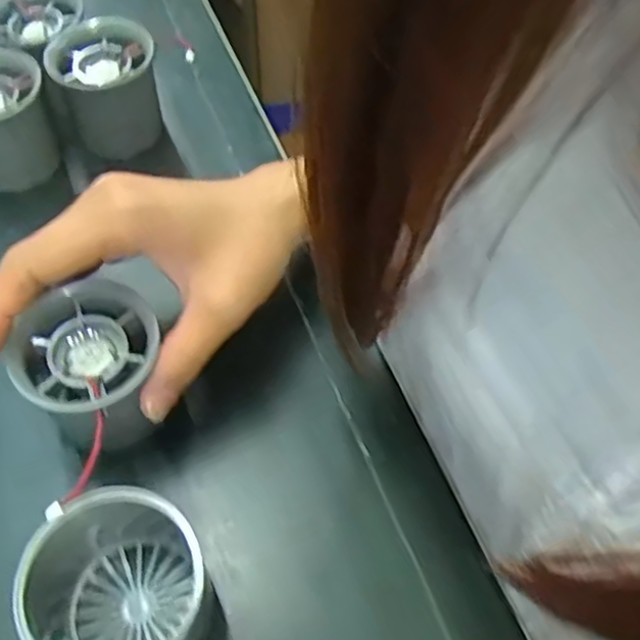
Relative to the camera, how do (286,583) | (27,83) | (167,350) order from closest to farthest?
(167,350) → (27,83) → (286,583)

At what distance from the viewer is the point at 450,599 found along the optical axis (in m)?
0.260

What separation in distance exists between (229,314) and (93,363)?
56 millimetres

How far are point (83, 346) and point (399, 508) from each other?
146 mm

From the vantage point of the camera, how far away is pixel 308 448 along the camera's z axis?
0.387 metres

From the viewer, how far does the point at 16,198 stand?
1.186 feet

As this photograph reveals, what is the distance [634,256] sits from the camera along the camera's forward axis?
0.443 feet

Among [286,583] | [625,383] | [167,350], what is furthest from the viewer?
[286,583]

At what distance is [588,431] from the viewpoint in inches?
6.18

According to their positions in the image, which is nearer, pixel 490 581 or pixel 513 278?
pixel 513 278

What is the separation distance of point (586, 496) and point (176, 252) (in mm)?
155

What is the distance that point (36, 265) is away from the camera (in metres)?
0.222

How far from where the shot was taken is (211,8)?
48.0 centimetres

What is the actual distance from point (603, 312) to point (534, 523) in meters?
0.075

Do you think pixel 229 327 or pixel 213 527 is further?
pixel 213 527

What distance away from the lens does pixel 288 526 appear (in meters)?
0.381

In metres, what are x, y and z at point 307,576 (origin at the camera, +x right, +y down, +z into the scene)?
(-0.007, 0.147, 0.376)

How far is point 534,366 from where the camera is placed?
16.5 cm

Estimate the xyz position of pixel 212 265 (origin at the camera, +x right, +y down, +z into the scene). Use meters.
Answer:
(-0.040, -0.020, 0.247)

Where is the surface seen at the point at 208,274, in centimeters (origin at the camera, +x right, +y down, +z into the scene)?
(-4.2, -1.7, 24.7)

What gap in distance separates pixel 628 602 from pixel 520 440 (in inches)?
1.84

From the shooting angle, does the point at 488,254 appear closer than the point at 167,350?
Yes
